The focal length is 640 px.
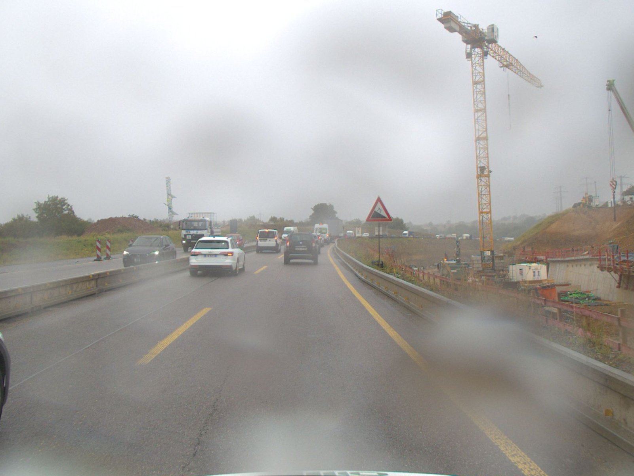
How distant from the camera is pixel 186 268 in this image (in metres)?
22.5

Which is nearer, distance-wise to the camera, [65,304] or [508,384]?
[508,384]

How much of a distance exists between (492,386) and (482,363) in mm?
1212

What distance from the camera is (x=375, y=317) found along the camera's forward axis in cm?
1210

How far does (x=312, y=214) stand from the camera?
2709cm

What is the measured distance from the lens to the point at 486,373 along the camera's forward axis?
7.29 metres

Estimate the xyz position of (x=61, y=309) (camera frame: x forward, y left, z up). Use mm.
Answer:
(12957, 5224, -1394)

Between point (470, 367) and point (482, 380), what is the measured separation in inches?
24.2

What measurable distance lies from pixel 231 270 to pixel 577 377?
17989 millimetres

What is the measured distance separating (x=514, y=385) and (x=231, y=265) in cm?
1647

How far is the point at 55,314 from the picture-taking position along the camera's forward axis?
1230 cm

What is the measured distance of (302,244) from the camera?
32.7 meters

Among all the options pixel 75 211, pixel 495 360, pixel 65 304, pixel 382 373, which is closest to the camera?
pixel 382 373

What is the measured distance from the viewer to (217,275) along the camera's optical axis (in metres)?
22.6

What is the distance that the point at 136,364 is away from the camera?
7526 mm

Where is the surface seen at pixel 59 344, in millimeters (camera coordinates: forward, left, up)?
(8808, 3570, -1412)

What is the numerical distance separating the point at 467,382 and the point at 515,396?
64 cm

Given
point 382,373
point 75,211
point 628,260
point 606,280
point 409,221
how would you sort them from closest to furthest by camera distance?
point 382,373, point 409,221, point 75,211, point 628,260, point 606,280

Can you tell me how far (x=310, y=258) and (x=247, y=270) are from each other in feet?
36.3

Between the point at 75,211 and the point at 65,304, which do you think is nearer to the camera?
the point at 65,304

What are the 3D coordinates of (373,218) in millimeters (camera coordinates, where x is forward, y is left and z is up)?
(27050, -2366, 777)

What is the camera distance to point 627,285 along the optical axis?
218 feet

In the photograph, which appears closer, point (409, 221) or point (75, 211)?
point (409, 221)
